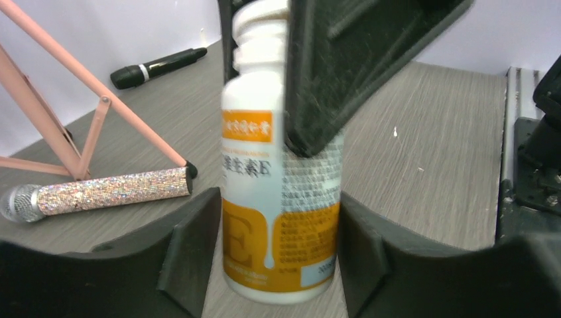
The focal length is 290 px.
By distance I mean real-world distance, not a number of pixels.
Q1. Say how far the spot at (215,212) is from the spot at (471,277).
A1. approx. 111 mm

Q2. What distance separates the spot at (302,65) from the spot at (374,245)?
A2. approx. 57 mm

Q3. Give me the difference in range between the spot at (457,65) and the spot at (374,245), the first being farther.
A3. approx. 562 mm

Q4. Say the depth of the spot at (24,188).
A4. approx. 358 mm

